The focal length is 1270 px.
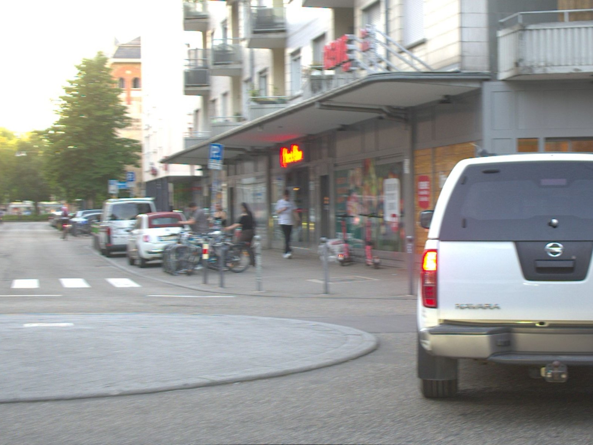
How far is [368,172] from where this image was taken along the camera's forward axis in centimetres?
3088

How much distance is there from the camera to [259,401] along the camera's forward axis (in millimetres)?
9212

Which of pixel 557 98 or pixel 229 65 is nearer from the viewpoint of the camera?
pixel 557 98

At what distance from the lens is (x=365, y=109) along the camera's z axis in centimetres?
2636

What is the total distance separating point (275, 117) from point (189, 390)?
27639mm

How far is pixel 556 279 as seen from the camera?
8070mm

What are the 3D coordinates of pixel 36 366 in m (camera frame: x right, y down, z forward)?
(-2.18, 1.20, 10.66)

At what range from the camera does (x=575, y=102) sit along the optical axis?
2203 centimetres

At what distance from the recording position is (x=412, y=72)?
24362 millimetres

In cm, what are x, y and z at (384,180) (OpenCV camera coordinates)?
(205, -96, 2944)

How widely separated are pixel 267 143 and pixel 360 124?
34.2 ft

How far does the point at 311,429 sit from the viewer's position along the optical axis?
8207 mm

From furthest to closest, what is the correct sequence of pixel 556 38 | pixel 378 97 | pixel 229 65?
pixel 229 65
pixel 378 97
pixel 556 38

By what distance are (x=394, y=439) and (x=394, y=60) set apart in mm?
17009

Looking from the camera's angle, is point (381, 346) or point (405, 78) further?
point (405, 78)

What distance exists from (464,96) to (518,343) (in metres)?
16.3

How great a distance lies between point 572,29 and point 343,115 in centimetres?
876

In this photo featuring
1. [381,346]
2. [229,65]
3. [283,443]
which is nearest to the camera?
[283,443]

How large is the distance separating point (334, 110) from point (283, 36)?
9052 mm

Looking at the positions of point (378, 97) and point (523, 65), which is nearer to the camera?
point (523, 65)

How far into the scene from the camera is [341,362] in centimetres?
1106

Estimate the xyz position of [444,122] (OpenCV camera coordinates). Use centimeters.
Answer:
(294, -197, 2512)

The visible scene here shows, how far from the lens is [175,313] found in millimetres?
16424
